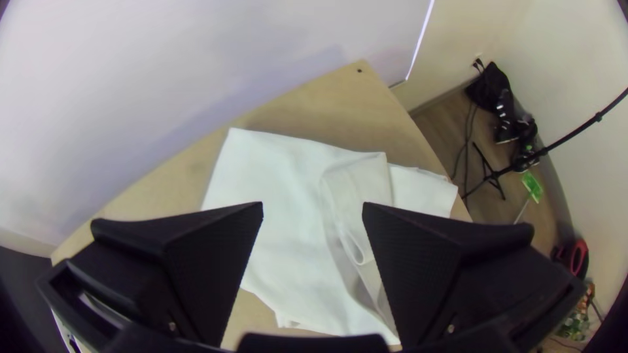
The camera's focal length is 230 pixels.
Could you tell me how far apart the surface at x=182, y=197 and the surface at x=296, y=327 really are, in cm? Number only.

24.9

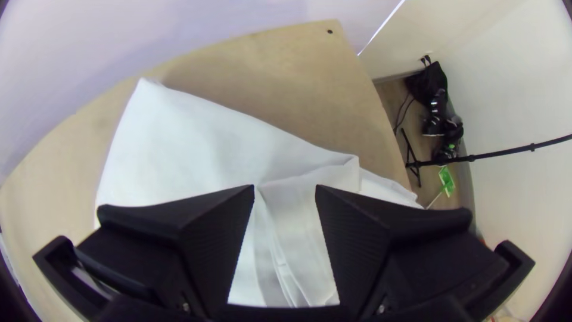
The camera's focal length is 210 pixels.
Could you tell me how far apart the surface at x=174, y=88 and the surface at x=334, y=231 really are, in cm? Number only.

19.4

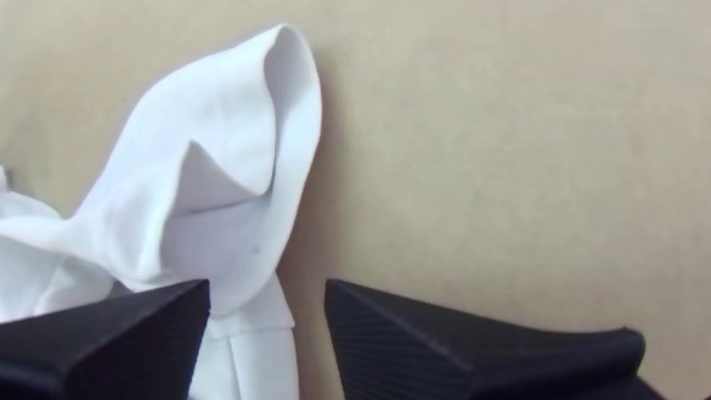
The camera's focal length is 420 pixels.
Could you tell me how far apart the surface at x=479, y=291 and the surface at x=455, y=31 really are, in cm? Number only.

11.5

